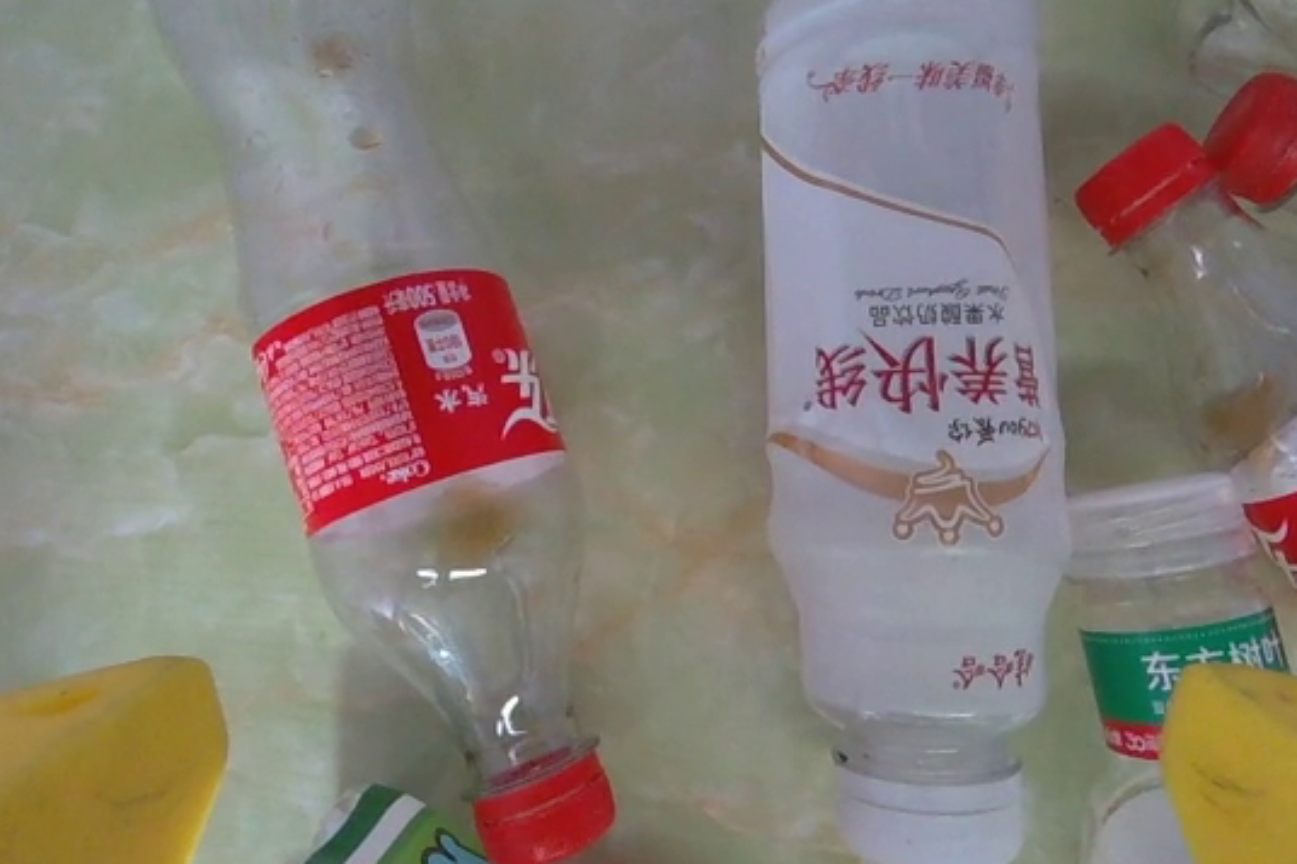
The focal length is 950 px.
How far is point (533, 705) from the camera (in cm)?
20.7
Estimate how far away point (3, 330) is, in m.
0.267
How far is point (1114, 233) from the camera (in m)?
0.234
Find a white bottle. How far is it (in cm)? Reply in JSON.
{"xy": [913, 448], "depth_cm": 18.9}
